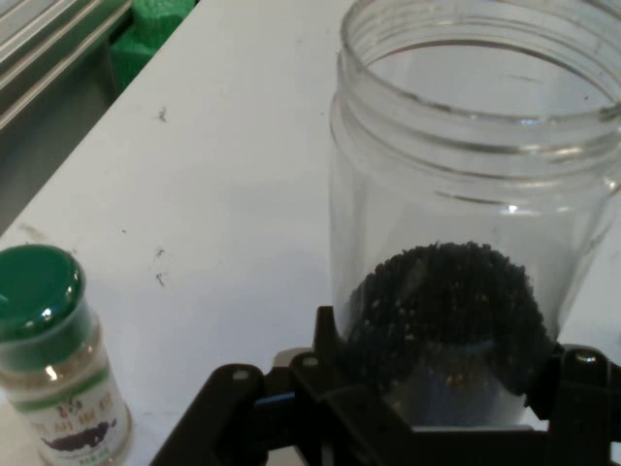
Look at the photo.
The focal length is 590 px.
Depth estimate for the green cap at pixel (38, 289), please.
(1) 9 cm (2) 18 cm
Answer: (2)
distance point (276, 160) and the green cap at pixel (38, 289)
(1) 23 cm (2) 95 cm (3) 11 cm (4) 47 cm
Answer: (1)
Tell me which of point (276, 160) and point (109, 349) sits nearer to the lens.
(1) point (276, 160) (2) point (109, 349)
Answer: (2)
